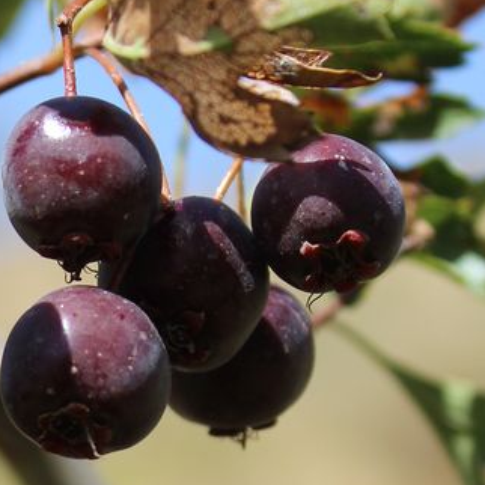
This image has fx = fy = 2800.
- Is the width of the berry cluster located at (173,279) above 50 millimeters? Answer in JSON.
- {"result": false}
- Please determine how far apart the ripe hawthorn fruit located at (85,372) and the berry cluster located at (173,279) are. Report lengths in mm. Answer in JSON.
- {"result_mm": 11}
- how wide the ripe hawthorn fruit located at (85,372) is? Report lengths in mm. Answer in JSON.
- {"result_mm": 12}
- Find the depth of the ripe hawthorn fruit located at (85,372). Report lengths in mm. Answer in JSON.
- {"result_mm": 198}
